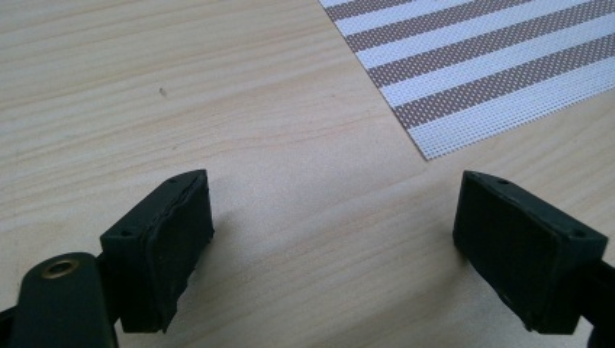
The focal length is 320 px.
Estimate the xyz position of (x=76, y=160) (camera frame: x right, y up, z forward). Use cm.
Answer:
(-8.6, 0.5, 11.7)

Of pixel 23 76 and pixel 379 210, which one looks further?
pixel 23 76

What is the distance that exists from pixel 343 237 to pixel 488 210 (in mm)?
44

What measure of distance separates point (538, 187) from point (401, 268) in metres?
0.060

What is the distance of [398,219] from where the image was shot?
0.106m

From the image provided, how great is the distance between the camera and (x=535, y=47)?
5.66 inches

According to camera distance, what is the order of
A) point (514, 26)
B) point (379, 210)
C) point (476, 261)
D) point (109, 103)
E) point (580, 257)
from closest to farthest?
point (580, 257), point (476, 261), point (379, 210), point (109, 103), point (514, 26)

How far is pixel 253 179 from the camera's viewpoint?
113 millimetres

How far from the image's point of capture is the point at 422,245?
0.101 metres

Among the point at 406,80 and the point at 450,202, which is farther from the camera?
the point at 406,80

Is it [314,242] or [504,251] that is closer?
[504,251]

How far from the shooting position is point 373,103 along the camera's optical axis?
12.9 cm

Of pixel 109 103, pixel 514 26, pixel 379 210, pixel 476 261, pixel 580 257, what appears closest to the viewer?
pixel 580 257

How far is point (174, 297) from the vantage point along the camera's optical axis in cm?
6.9

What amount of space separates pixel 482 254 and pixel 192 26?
0.153 meters

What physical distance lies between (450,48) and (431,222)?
0.282 ft

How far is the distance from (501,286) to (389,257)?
0.109ft

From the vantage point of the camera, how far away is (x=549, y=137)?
0.121 metres

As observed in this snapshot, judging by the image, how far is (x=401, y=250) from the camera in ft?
0.331

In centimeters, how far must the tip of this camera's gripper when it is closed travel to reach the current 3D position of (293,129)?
3.0

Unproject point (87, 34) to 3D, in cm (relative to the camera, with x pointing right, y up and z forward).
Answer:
(-10.5, 6.7, 14.9)

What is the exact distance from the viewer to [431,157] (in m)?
0.116

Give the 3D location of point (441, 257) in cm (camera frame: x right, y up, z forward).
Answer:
(4.3, -2.6, 10.0)

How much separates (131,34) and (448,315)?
0.575 ft

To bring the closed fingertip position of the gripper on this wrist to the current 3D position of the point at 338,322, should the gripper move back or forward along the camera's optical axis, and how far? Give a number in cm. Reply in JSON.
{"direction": "back", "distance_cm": 2.2}

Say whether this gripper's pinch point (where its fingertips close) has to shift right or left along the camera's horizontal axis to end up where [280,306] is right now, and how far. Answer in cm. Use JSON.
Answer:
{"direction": "left", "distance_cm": 1.8}

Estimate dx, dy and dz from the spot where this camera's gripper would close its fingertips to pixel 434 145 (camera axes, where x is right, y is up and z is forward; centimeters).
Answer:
(3.8, 1.8, 0.5)
